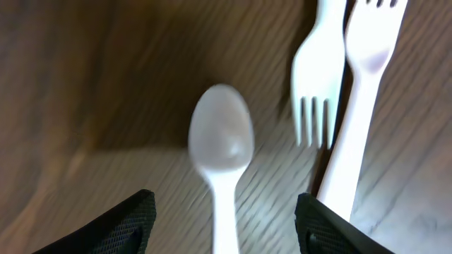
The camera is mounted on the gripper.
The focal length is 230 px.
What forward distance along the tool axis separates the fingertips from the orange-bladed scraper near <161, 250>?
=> Orange-bladed scraper not found.
